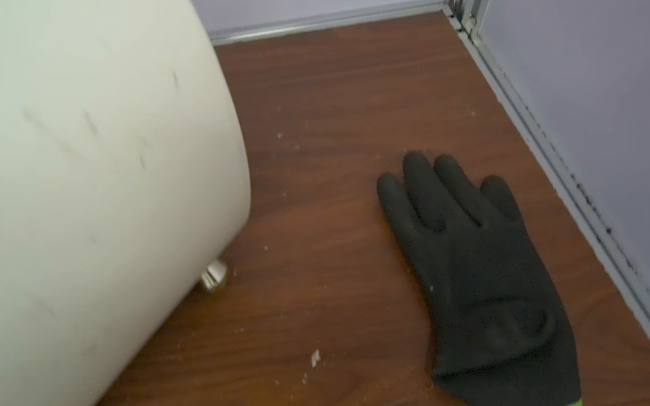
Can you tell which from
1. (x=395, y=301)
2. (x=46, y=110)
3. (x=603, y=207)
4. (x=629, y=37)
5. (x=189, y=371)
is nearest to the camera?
(x=46, y=110)

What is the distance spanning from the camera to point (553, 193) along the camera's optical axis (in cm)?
36.6

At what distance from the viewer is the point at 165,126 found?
0.146 metres

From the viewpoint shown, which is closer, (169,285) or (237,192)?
(169,285)

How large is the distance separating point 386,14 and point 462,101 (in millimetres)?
172

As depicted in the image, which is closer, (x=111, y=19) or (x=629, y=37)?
(x=111, y=19)

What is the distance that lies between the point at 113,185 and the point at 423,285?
0.750 ft

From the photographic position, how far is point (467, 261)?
30.1 centimetres

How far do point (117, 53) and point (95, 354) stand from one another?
110mm

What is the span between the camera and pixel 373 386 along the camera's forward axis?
10.48 inches

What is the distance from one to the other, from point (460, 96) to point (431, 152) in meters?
0.087

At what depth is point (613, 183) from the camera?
37.0 centimetres

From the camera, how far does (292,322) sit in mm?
291

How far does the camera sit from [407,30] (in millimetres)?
514

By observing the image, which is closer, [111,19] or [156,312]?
[111,19]

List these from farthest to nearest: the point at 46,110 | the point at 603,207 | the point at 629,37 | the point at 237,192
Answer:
1. the point at 603,207
2. the point at 629,37
3. the point at 237,192
4. the point at 46,110

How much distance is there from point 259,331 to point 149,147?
181 mm

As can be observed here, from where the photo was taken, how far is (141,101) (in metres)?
0.136

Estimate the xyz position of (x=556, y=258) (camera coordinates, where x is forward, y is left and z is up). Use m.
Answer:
(0.328, -0.177, -0.042)

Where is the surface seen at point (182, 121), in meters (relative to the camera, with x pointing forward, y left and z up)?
(0.153, 0.057, 0.030)

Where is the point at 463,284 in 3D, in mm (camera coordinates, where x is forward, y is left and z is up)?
(292, -97, -55)

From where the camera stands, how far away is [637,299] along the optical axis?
326 millimetres

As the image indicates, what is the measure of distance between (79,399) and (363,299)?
0.198 metres
